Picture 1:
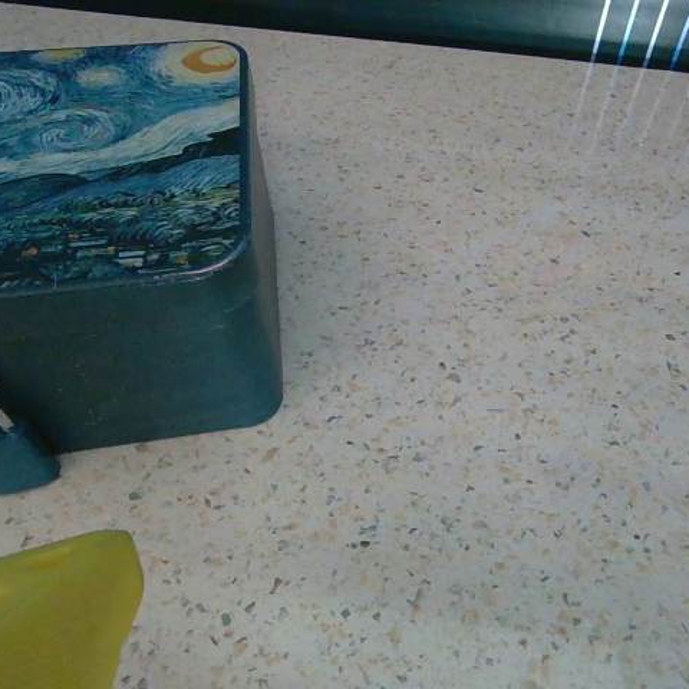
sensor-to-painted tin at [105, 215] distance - 14.6 cm
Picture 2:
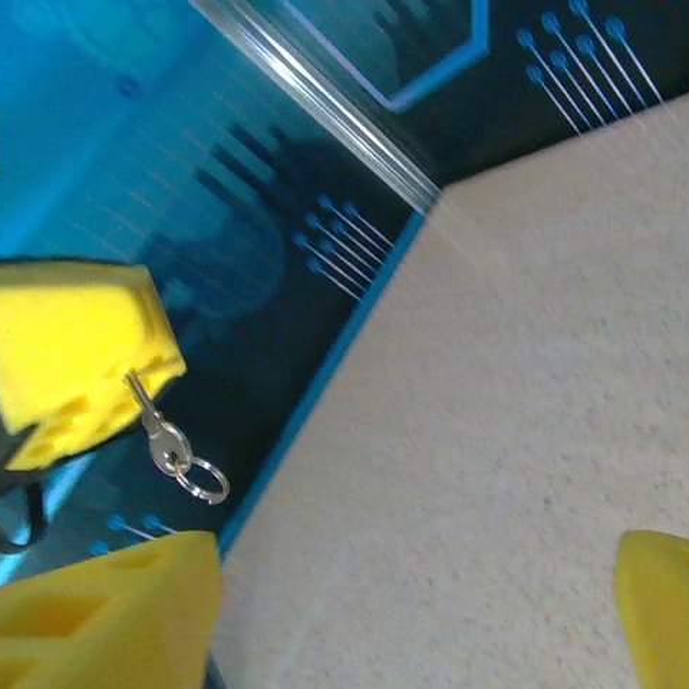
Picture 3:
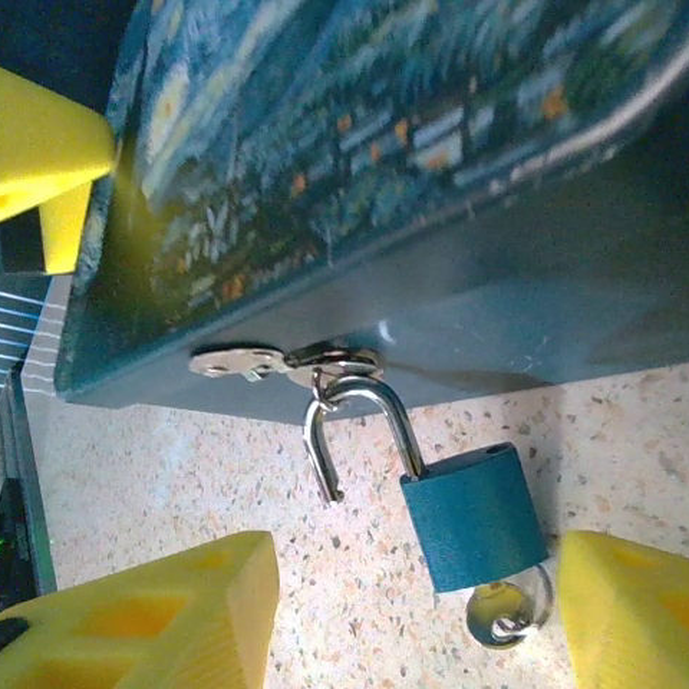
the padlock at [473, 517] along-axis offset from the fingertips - 1.5 cm
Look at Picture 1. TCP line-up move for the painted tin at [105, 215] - Left by 8.1 cm and up by 3.9 cm
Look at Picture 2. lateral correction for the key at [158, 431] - Left
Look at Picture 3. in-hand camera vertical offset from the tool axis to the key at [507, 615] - Down by 2.9 cm
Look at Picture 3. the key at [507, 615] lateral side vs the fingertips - Right
